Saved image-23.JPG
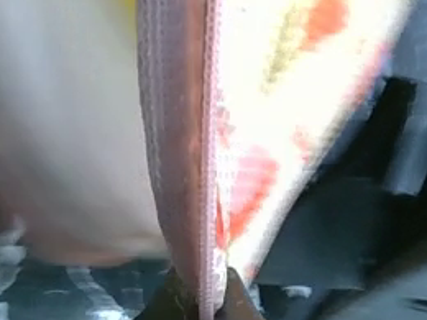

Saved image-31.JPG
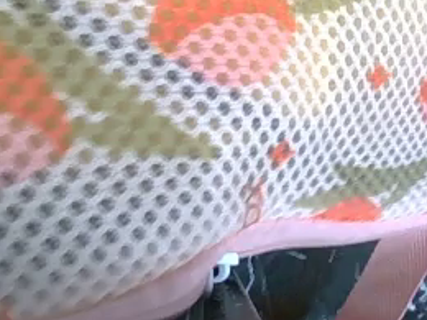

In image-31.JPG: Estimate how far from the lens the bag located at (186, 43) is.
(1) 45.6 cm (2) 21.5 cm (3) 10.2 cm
3
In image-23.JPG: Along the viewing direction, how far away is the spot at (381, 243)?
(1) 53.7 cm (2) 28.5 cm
2
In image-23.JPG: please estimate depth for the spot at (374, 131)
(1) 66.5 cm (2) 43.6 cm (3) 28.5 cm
3
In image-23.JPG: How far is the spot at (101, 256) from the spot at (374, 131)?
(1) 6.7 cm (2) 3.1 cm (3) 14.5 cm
3
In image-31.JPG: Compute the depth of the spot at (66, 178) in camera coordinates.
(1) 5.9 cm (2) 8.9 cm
2
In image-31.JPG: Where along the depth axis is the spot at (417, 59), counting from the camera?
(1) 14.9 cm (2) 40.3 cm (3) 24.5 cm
1
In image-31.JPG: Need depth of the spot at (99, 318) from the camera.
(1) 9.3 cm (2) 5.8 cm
1
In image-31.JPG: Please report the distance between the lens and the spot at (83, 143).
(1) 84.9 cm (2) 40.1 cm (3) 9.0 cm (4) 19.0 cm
3
